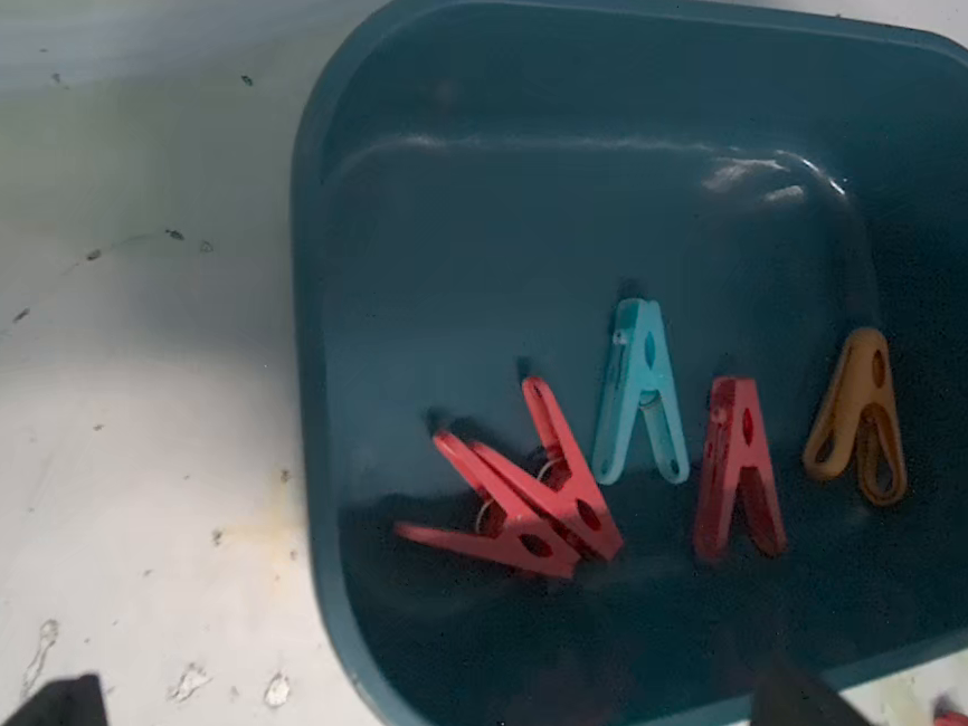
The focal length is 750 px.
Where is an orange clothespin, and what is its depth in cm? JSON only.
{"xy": [856, 419], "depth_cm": 26.6}
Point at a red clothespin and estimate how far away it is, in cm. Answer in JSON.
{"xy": [737, 451], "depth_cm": 24.9}
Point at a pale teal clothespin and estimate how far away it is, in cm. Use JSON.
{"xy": [641, 368], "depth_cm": 24.3}
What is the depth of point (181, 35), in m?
0.217
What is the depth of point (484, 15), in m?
0.181
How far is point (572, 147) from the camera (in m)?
0.253
